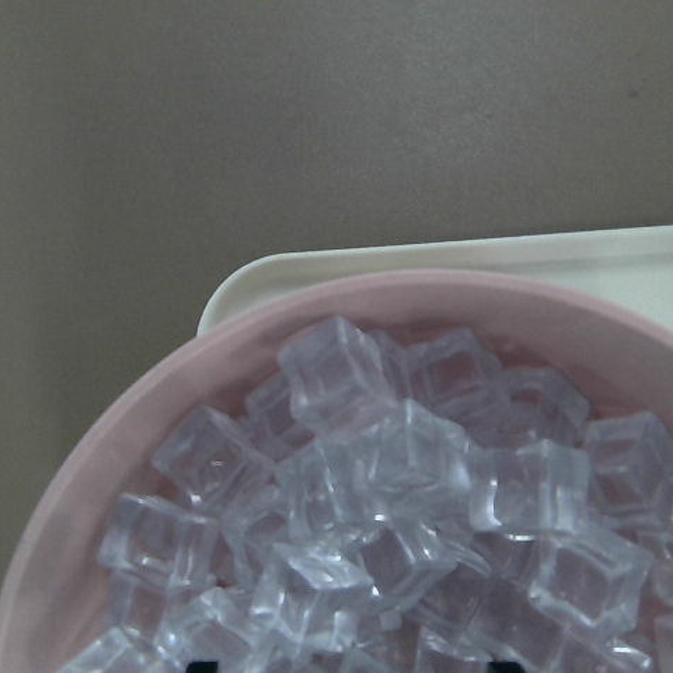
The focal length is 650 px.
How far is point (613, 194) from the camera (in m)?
0.246
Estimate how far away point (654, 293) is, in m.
0.238
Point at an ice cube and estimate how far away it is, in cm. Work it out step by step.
Position in the image: (638, 468)
Opposite edges: (631, 415), (645, 526)
Span in pixels = √((645 - 631)² + (526 - 415)²) = 112 px
Real span ≈ 2.8 cm
Distance from the camera = focal length · real span / span in pixels = 650 · 2.8 / 112 = 16.2 cm
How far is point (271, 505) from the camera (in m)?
0.174
